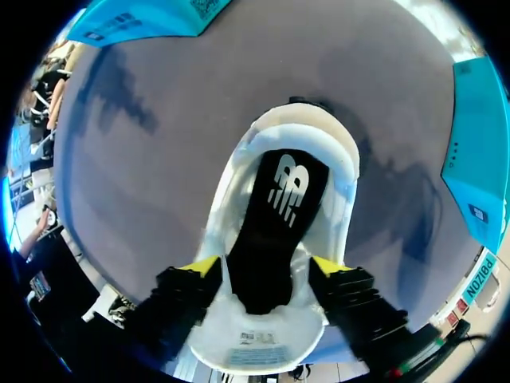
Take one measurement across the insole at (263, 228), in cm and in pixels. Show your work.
True span ≈ 5.2 cm
Endpoints: (243, 222), (300, 240)
Span in pixels = √((300 − 243)² + (240 − 222)²) = 60 px
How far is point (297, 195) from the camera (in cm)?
13.2
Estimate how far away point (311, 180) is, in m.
0.126
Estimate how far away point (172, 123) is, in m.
0.166
